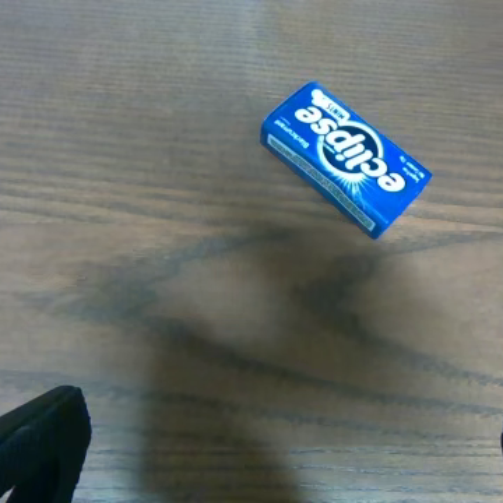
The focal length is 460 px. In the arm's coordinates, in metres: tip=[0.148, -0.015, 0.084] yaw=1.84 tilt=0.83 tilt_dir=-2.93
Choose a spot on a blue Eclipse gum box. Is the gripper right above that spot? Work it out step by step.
Blue Eclipse gum box: at (350, 161)
Spot straight below the gripper: (272, 421)
Offset right in the image: about 0.031 m
Offset up in the image: about 0.113 m
Image right, in the arm's axes = (cos(yaw), sin(yaw)) = (cos(1.84), sin(1.84)) = (-0.266, 0.964)
Image up, in the arm's axes = (-sin(yaw), cos(yaw)) = (-0.964, -0.266)
Move = offset right * image right + offset up * image up = 0.031 * (-0.266, 0.964) + 0.113 * (-0.964, -0.266) = (-0.117, 0.000) m
New position = tip + move = (0.148, -0.015) + (-0.117, 0.000) = (0.031, -0.015) m
Distance to move = sqrt((-0.117)^2 + 0.000^2) = 0.117 m
Lined up (within 0.02 m)? 0.117 >= 0.02, so no
